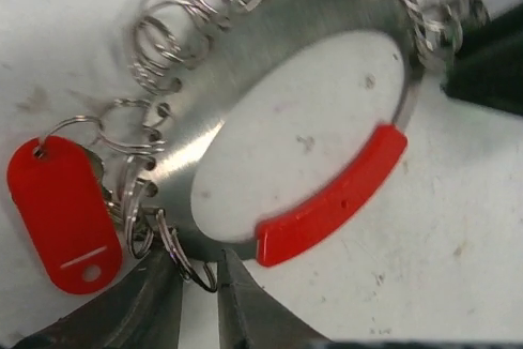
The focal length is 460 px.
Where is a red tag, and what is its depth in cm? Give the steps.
Location: (57, 192)
Edge pixels: (28, 230), (103, 199)
Apparent size = sqrt((103 - 28)**2 + (230 - 199)**2) = 81 px
Physical size ~ 2.2 cm
Depth = focal length * physical size / apparent size = 460 * 2.2 / 81 = 12.5 cm
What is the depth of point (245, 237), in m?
0.166
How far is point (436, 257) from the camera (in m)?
0.224
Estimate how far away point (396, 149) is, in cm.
18.9
